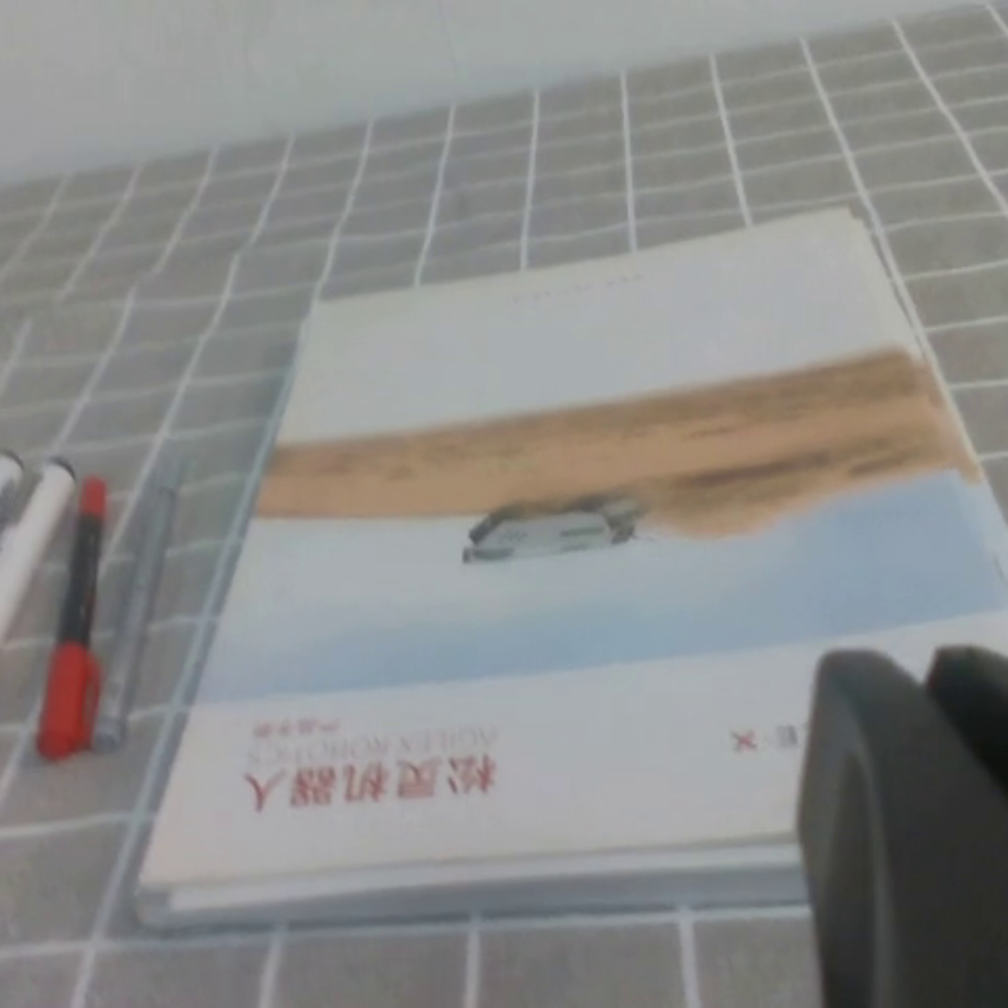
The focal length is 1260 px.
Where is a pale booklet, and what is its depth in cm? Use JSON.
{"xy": [576, 515], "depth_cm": 37.3}
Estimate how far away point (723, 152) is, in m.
0.599
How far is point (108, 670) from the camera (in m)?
0.388
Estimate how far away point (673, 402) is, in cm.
40.7
